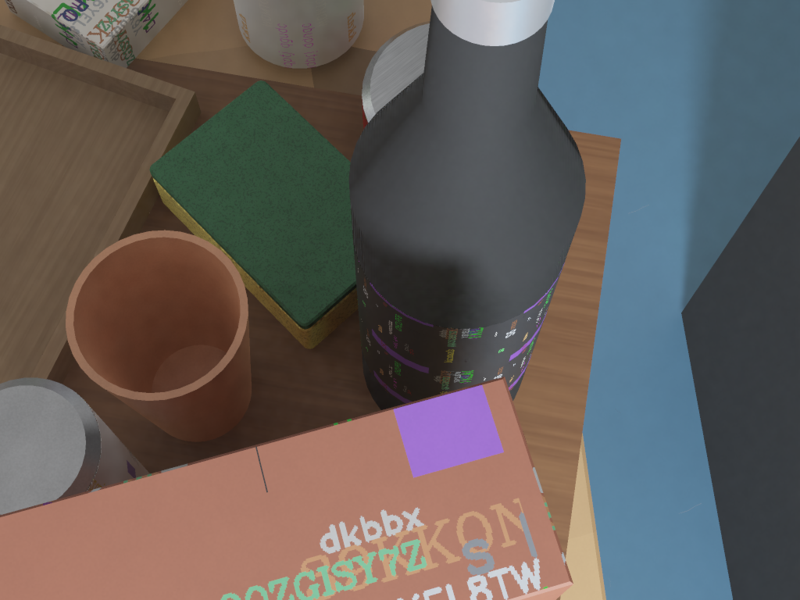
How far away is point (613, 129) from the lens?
1.480 meters

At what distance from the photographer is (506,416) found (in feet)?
0.994

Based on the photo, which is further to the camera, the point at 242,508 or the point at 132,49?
the point at 132,49

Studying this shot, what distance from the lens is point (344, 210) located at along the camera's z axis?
53.2 centimetres

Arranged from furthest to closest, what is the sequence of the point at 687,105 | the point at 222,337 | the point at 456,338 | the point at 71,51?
the point at 687,105
the point at 71,51
the point at 222,337
the point at 456,338

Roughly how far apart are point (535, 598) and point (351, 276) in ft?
0.806

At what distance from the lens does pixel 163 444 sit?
20.74 inches

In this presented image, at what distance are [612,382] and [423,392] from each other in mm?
927

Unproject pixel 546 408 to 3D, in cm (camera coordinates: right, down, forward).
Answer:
(6.8, 5.0, 53.4)

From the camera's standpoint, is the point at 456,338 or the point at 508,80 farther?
the point at 456,338

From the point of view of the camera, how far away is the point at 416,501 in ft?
0.967

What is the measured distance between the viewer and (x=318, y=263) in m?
0.522

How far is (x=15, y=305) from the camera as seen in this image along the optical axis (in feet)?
1.796

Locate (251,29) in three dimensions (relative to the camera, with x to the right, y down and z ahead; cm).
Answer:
(-7.4, -13.5, 57.5)

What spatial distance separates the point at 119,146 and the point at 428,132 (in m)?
0.300

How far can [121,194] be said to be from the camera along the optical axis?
0.569 meters

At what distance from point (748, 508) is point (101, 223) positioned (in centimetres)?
84.8
